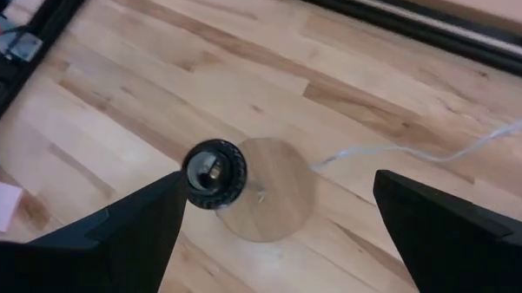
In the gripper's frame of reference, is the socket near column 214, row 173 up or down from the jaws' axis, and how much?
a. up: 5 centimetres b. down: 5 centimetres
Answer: b
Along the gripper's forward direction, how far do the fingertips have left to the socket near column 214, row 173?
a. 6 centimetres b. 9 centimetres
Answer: b
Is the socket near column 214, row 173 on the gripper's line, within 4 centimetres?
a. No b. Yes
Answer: a
